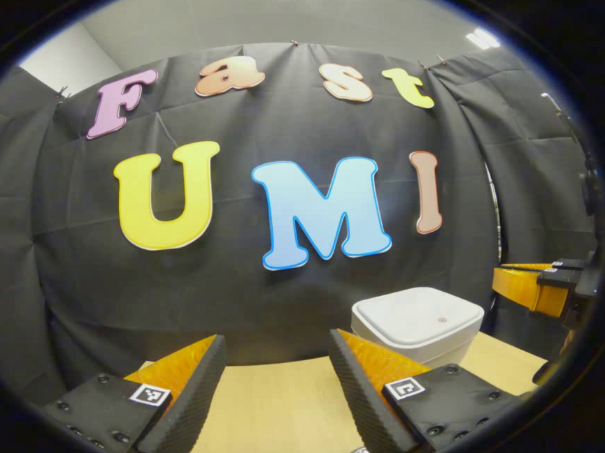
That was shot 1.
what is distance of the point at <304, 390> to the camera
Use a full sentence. The camera is separated from the point at <304, 390> by 0.444 meters.
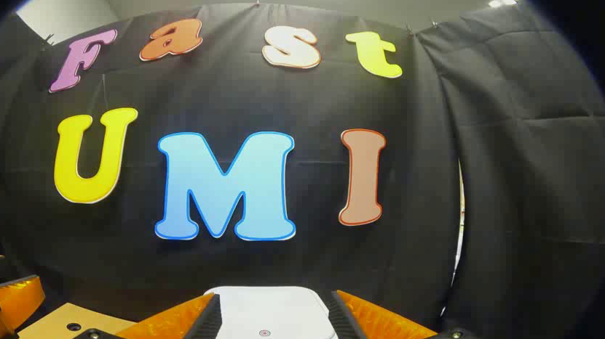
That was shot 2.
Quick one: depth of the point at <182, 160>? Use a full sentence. The depth of the point at <182, 160> is 0.504 meters.
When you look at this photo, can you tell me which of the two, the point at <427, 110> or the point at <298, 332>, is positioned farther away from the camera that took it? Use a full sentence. Measured from the camera, the farther of the point at <427, 110> and the point at <298, 332> is the point at <427, 110>.
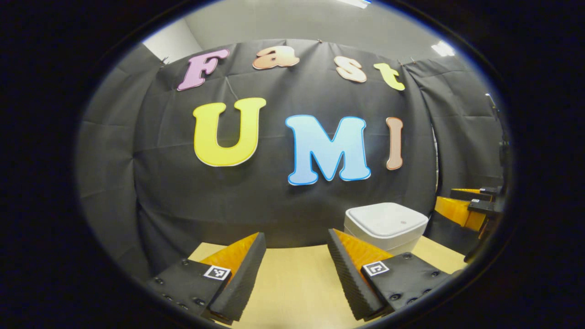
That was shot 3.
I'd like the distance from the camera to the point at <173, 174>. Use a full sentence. The point at <173, 174> is at a depth of 0.524 meters.
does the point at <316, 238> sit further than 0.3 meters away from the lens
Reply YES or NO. YES
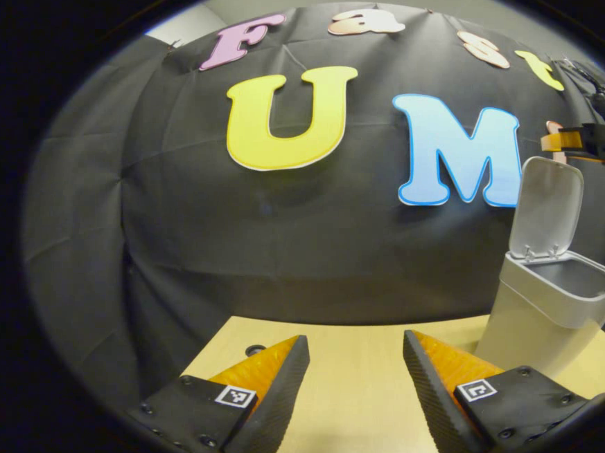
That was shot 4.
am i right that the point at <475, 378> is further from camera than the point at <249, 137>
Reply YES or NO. NO
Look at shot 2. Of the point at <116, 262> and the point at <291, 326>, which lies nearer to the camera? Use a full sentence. Between the point at <291, 326> and the point at <116, 262>, the nearer to the camera turns out to be the point at <291, 326>.
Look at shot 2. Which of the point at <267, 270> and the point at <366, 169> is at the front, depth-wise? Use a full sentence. Between the point at <267, 270> and the point at <366, 169>, the lens is nearest to the point at <267, 270>.
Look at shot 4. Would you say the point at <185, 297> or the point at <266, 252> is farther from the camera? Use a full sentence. Depth comparison of the point at <185, 297> and the point at <266, 252>: the farther is the point at <185, 297>.
